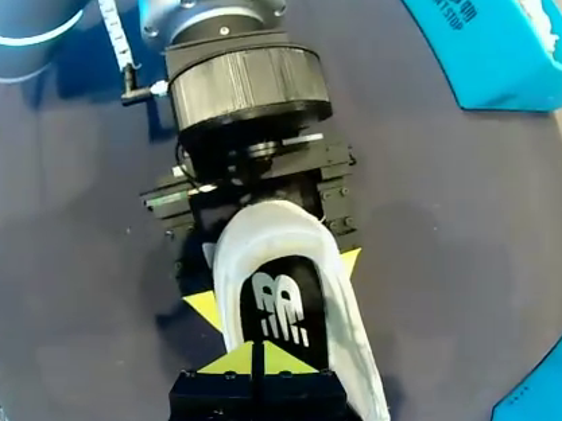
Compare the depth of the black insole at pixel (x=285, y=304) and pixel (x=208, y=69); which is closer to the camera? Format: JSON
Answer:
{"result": "pixel (x=208, y=69)"}
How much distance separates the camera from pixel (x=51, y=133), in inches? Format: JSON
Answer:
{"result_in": 7.9}
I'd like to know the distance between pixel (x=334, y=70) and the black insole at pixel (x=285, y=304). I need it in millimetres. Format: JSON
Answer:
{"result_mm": 214}
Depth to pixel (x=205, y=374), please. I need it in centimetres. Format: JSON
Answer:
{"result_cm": 7.9}
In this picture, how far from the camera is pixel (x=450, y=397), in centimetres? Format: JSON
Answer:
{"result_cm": 23.7}
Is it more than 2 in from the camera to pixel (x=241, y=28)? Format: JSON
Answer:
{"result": true}
